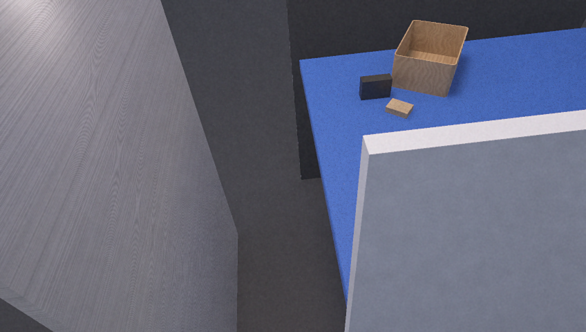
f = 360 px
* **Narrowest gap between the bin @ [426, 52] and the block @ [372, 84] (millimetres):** 24
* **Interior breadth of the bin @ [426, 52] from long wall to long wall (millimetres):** 139
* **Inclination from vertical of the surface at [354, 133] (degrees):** 90
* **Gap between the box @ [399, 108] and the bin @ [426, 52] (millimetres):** 67
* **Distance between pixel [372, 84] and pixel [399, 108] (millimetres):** 90
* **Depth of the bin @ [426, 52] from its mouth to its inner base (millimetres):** 89
